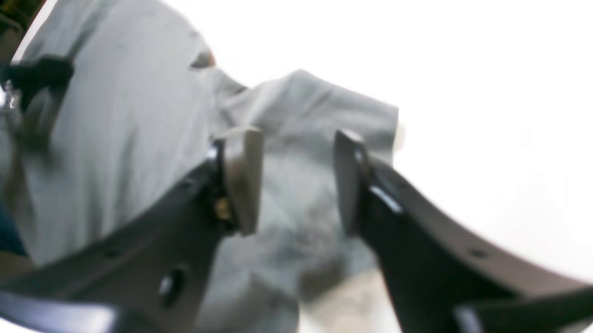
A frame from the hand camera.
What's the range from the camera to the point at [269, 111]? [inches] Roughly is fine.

around 8 inches

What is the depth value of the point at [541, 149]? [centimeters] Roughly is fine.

around 17 centimeters

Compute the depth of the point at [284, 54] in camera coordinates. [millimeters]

around 244 millimeters

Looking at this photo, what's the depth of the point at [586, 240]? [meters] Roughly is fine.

around 0.15 meters

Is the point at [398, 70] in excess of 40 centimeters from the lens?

nope

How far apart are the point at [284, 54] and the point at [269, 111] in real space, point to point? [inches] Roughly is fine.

around 3 inches

